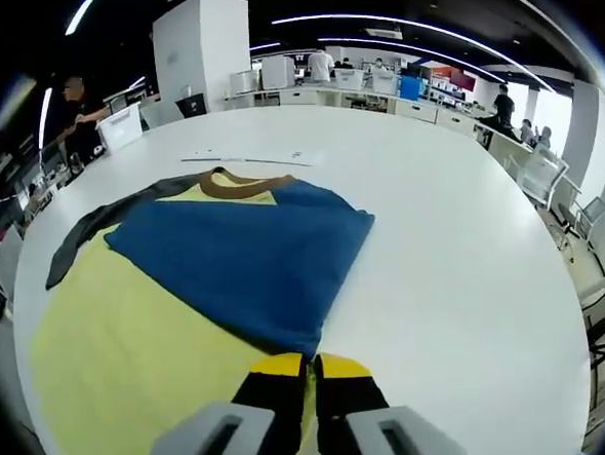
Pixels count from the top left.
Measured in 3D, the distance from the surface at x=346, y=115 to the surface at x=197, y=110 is 223 centimeters.
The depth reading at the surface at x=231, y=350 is 12 centimeters.
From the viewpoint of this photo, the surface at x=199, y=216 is 22 centimeters away.
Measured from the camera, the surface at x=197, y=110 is 207 centimeters away.
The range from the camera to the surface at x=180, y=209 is 23 centimeters.
